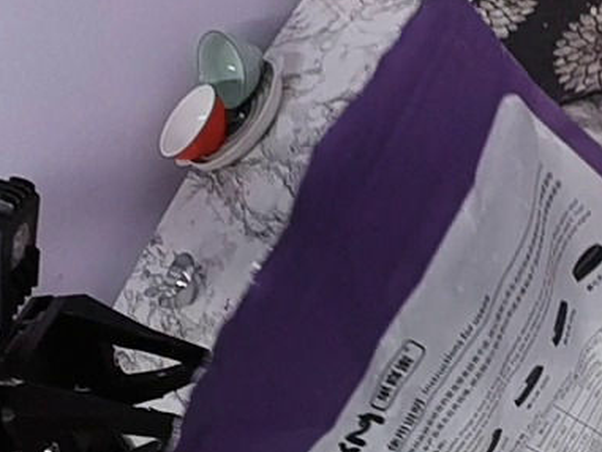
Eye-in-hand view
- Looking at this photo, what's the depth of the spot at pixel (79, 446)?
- approx. 0.212 metres
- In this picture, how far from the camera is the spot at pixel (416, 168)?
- approx. 0.148 metres
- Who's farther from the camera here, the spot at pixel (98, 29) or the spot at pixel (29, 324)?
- the spot at pixel (98, 29)
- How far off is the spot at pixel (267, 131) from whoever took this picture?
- approx. 0.733 metres
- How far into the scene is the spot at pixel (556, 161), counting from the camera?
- approx. 0.183 metres
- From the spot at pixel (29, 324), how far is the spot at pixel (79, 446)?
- approx. 0.064 metres
